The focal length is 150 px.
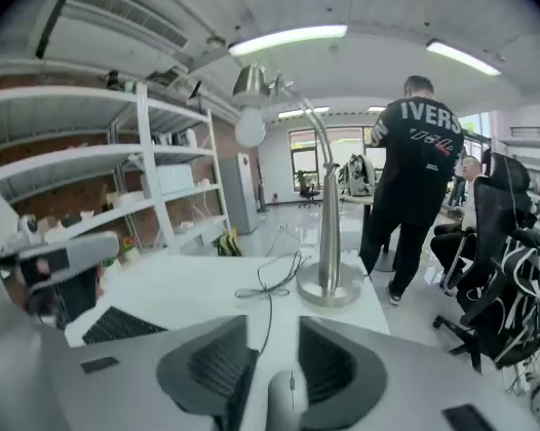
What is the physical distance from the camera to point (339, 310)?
0.237m

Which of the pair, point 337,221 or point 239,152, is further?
point 239,152

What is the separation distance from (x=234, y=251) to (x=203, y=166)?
1.857m

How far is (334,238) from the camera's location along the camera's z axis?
0.900ft

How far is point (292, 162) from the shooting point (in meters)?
5.842

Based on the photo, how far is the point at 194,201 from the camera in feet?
8.241

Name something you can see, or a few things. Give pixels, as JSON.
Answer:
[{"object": "person", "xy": [415, 165]}, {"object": "mouse", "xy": [283, 410]}]

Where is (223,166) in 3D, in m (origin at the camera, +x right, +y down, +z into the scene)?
(-0.887, -0.945, 2.917)

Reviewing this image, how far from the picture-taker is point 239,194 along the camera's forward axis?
2999mm

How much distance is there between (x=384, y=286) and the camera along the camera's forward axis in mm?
1234

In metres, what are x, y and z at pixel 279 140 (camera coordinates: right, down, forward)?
(0.352, -2.834, 5.666)

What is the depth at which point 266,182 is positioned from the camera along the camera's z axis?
19.991ft

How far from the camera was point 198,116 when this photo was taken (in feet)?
5.529

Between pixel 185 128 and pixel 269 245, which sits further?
pixel 269 245

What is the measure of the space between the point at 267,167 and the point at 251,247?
417.2cm

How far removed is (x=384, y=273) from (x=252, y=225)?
8.353 ft

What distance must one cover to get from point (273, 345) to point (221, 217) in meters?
2.026
